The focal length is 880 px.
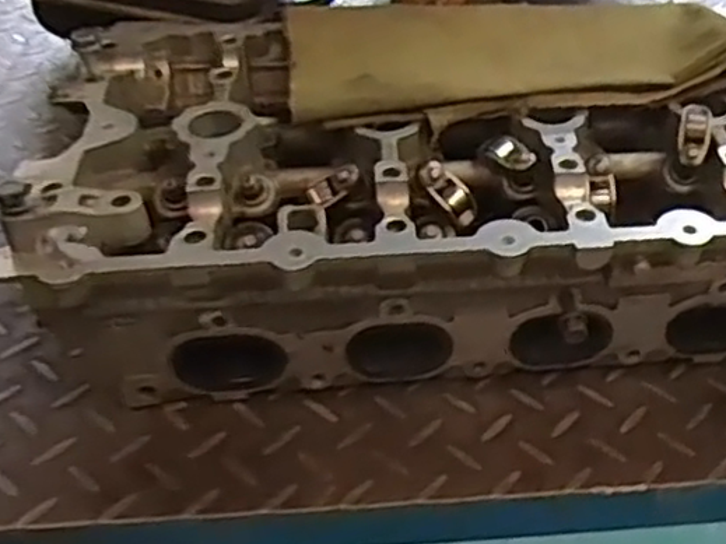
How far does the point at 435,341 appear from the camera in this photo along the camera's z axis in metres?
0.497

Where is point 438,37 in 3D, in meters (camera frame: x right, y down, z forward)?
(0.046, -0.144, 0.539)

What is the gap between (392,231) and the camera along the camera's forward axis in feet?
1.398

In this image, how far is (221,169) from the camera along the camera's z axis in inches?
18.55

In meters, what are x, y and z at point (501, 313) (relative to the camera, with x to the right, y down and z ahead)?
(0.076, 0.023, 0.481)

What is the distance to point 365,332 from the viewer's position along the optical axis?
493 mm

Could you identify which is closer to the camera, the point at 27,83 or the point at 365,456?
the point at 365,456

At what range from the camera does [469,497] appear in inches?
18.45

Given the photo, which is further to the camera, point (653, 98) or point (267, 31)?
point (267, 31)

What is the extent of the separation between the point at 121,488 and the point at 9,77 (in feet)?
1.467

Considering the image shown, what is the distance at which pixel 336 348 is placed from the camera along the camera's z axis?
497mm

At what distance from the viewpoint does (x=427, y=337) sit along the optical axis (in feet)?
1.627

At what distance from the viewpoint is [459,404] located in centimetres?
51.4

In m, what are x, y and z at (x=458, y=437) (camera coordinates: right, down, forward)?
(0.053, 0.092, 0.493)

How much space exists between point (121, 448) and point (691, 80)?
1.242ft

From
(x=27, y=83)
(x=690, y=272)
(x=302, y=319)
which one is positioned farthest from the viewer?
(x=27, y=83)

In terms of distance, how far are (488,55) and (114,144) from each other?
0.214 meters

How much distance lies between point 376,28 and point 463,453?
10.46 inches

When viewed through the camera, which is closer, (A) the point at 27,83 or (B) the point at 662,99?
(B) the point at 662,99

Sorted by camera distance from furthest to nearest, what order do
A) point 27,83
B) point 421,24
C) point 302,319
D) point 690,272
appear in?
point 27,83
point 421,24
point 302,319
point 690,272

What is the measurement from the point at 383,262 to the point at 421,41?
0.186 metres

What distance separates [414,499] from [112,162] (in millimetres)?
240

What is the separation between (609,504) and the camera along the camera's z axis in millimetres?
465
